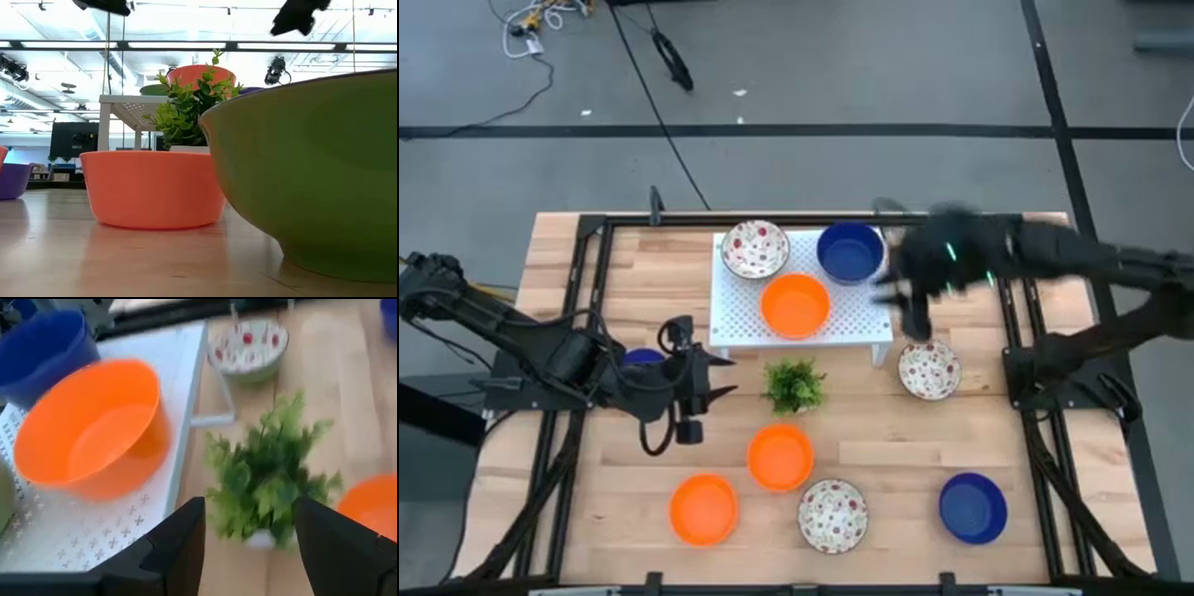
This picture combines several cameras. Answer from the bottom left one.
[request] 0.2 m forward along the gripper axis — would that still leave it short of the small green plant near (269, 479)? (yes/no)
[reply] no
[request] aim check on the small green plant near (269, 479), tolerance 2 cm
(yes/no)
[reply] no
